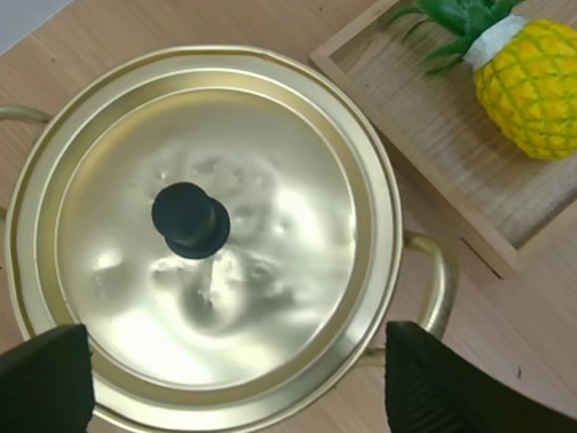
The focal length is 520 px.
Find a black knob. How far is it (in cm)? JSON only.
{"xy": [191, 219], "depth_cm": 19.5}
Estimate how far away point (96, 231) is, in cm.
22.8
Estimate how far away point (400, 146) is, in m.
0.276
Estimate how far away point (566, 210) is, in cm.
26.1
